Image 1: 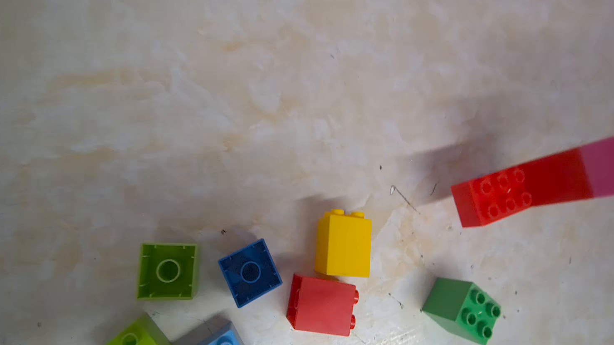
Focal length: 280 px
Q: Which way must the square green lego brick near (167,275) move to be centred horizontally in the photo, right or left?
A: Right.
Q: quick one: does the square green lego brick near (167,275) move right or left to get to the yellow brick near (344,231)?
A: Right.
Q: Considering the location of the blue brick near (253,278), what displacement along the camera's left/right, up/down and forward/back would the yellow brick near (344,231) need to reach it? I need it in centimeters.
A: Left 6.1 centimeters, down 2.9 centimeters and back 0.8 centimeters.
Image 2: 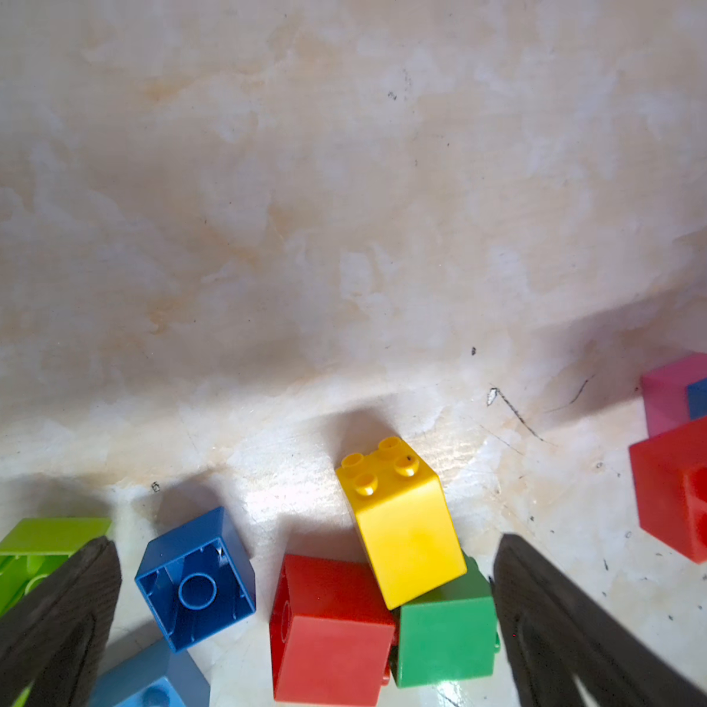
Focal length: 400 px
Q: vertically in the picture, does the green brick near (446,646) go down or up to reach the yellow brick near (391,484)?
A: Up.
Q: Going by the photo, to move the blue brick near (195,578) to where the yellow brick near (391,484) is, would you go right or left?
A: Right.
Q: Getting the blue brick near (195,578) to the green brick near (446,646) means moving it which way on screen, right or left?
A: Right.
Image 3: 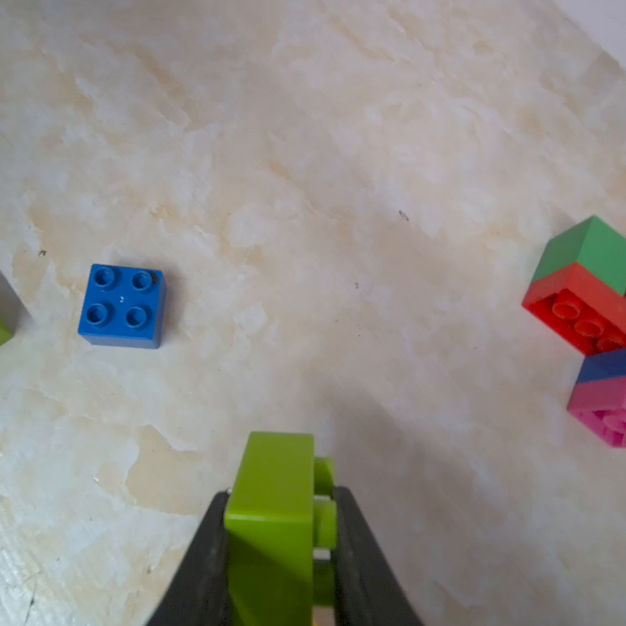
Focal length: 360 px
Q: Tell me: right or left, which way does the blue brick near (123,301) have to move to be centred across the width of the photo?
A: Right.
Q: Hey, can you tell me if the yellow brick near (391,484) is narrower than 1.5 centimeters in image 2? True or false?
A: False.
